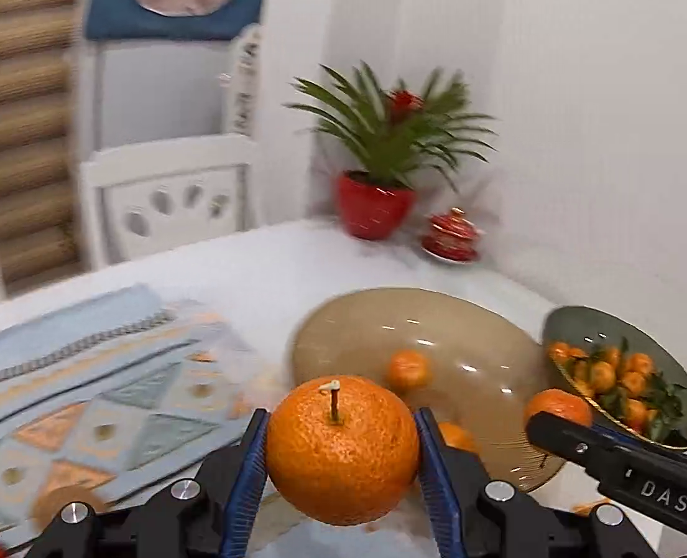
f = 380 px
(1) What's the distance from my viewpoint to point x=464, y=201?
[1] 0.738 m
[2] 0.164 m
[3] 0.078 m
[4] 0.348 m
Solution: [1] 0.738 m
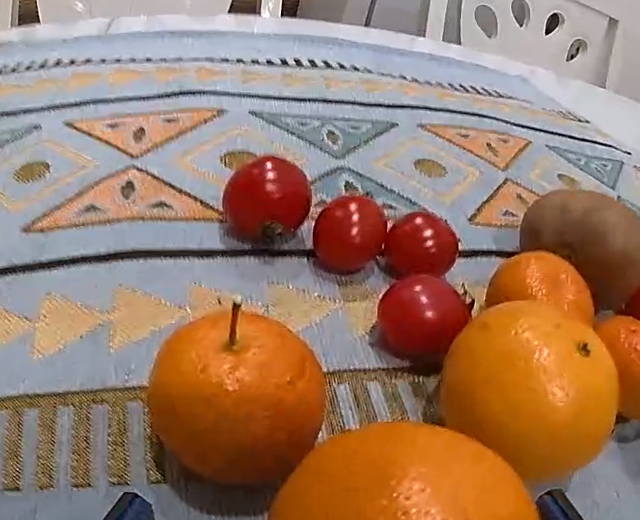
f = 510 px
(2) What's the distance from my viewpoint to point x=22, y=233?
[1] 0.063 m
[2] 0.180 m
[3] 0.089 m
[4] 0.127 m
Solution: [2] 0.180 m
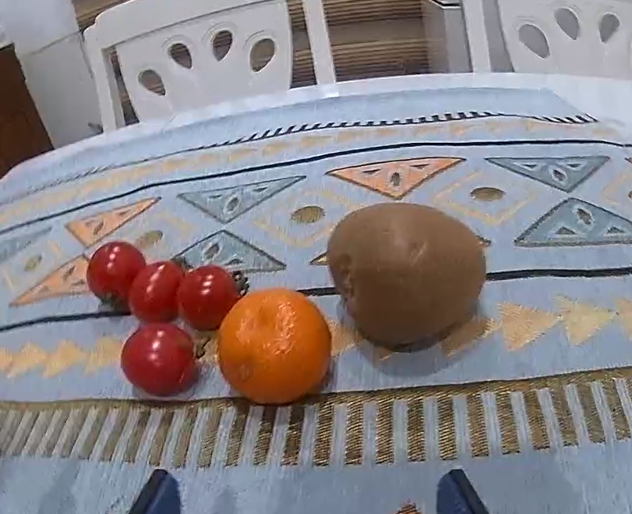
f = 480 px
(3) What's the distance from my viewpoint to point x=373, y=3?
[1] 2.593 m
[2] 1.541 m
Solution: [2] 1.541 m
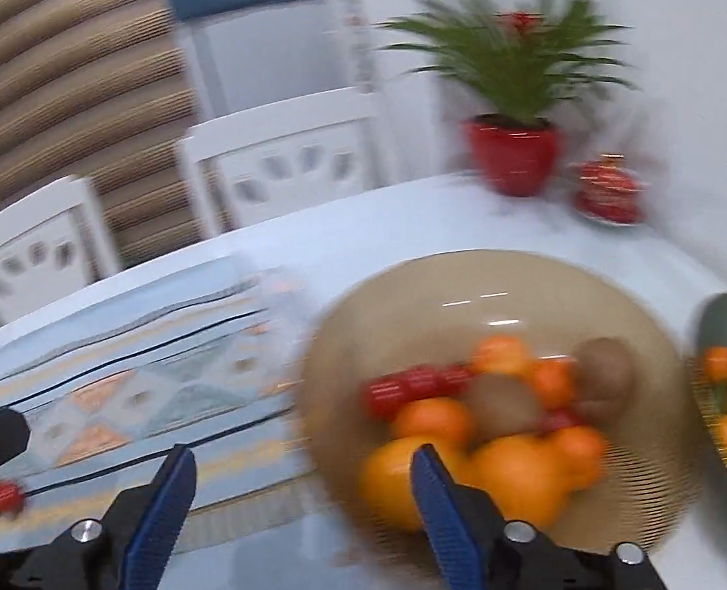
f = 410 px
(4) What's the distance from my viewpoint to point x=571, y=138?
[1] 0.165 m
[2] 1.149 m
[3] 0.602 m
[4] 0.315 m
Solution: [3] 0.602 m
